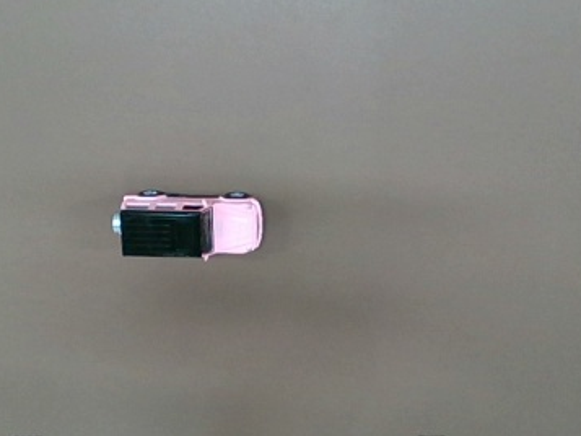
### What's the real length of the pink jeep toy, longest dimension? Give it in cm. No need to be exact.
approximately 13 centimetres

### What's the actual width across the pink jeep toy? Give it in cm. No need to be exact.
approximately 5 centimetres

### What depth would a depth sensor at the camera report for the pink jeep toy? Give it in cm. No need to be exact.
approximately 54 centimetres

